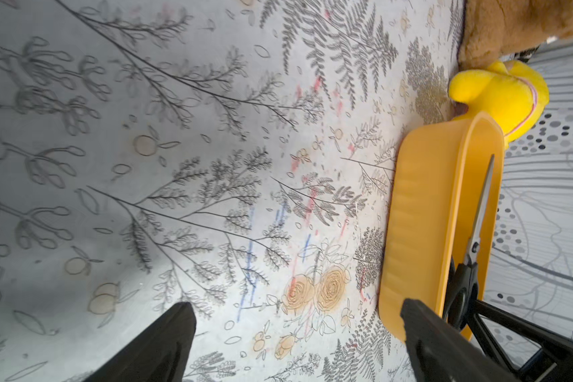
Relative to where the gripper currently aims, the yellow toy at pixel (507, 89) lies 26 centimetres to the right and 6 centimetres up.
Along the gripper's pointing direction, the black scissors at pixel (462, 290) lies ahead of the fingertips by 8 centimetres.
Horizontally, the black scissors at pixel (462, 290) is offset from the gripper to the right.
